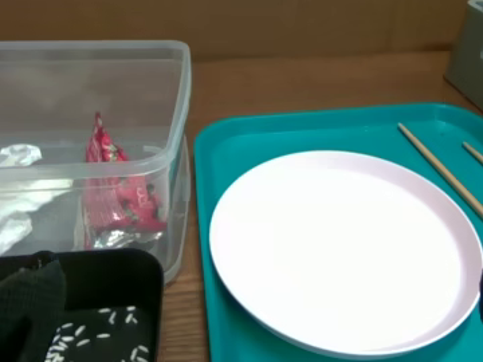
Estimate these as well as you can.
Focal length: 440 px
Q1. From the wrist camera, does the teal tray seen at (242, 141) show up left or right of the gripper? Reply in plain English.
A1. The lateral correction needed for the teal tray seen at (242, 141) is to the left.

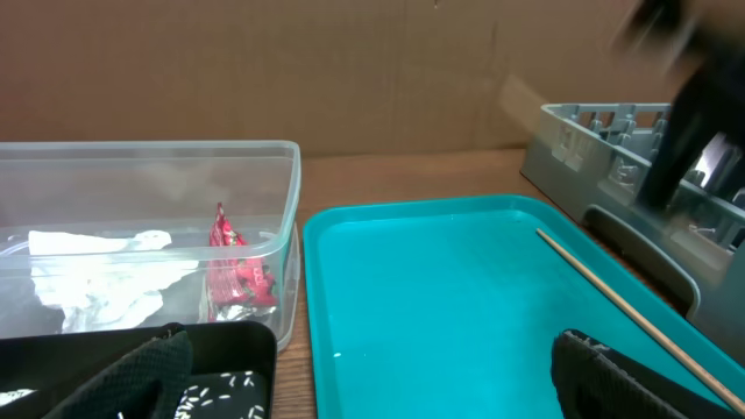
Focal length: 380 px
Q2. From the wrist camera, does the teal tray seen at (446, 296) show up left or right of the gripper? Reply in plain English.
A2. The lateral correction needed for the teal tray seen at (446, 296) is to the right.

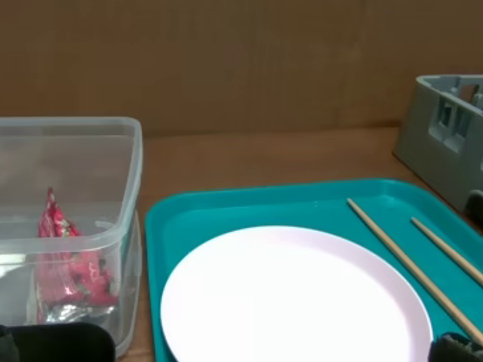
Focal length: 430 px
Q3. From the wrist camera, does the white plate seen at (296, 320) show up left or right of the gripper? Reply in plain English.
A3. The lateral correction needed for the white plate seen at (296, 320) is to the right.

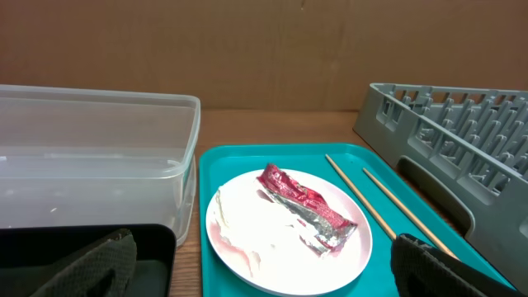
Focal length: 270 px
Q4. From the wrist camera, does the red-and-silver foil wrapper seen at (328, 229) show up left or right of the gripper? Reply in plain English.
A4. The lateral correction needed for the red-and-silver foil wrapper seen at (328, 229) is to the right.

